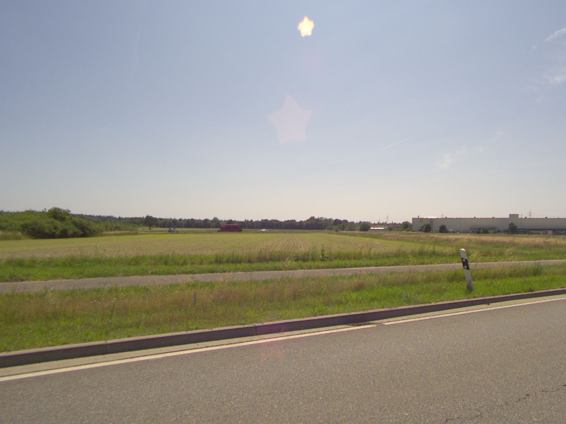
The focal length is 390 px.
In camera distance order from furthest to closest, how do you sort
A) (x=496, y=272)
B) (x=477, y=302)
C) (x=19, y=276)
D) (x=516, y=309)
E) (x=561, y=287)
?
(x=496, y=272), (x=19, y=276), (x=561, y=287), (x=477, y=302), (x=516, y=309)

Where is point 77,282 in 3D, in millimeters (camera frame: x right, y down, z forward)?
(-5393, 1788, 10409)

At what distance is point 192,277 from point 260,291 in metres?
3.69

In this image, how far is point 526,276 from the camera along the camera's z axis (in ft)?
37.0

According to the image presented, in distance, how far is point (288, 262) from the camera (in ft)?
48.3

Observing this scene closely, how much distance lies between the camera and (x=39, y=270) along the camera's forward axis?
11.7 m

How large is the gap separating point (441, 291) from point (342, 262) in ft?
22.6

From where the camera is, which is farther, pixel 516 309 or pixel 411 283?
pixel 411 283

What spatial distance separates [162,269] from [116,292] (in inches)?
155

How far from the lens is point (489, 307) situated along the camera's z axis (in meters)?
7.54

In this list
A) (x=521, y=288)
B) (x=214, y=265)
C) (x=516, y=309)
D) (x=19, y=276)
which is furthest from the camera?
(x=214, y=265)

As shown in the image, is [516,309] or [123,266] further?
[123,266]

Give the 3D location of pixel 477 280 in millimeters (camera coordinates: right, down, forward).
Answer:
(5093, 1722, 9997)

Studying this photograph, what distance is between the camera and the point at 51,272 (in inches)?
449

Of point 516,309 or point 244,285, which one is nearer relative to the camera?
point 516,309

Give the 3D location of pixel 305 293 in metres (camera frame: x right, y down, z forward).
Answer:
(0.51, 1.74, 8.53)

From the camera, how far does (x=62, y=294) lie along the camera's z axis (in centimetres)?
849

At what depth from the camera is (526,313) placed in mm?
7019

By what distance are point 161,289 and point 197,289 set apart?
5.47 ft

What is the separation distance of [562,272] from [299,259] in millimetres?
9140

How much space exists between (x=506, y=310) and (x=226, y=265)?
9045mm

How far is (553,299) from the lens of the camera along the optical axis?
27.6 feet

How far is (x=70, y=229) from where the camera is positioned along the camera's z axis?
68.8 m
